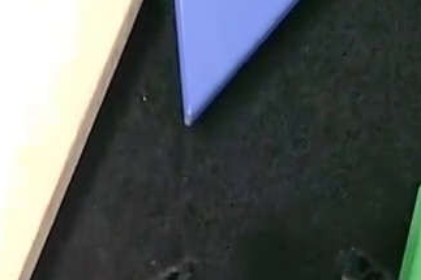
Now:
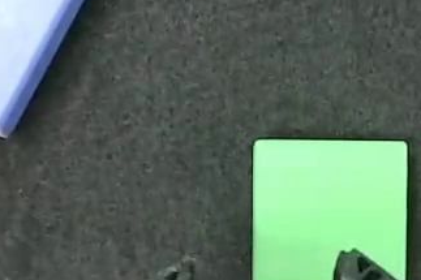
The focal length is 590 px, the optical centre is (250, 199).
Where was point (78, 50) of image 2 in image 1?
[272, 56]
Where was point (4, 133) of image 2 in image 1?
[190, 121]
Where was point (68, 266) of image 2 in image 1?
[217, 262]
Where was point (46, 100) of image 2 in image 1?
[231, 98]
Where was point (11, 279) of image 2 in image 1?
[159, 263]
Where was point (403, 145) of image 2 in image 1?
out of view
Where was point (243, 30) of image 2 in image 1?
out of view
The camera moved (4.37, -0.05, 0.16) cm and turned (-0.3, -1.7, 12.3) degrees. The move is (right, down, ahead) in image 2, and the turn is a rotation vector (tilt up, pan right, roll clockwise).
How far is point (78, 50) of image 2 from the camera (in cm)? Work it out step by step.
In image 1: (272, 56)
Lens distortion: small
Without the rotation = (272, 56) rotated by (0.3, 1.7, -12.3) degrees = (258, 49)
Shift in x = 258 - 78 = 180 px
Pixels from centre = 258 - 250 = 8 px
Depth = (focal length · move right - pixels from centre · move ahead) / shift = (590 · 4.37 - 8 · 0.16) / 180 = (2578.3 - 1.28) / 180 = 2577.02 / 180 = 14.3 cm
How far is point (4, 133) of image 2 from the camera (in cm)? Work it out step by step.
In image 1: (190, 121)
Lens distortion: small
Without the rotation = (190, 121) rotated by (0.3, 1.7, -12.3) degrees = (192, 131)
Shift in x = 192 - 4 = 188 px
Pixels from centre = 192 - 250 = -58 px
Depth = (focal length · move right - pixels from centre · move ahead) / shift = (590 · 4.37 - (-58) · 0.16) / 188 = (2578.3 - (-9.28)) / 188 = 2587.58 / 188 = 13.8 cm
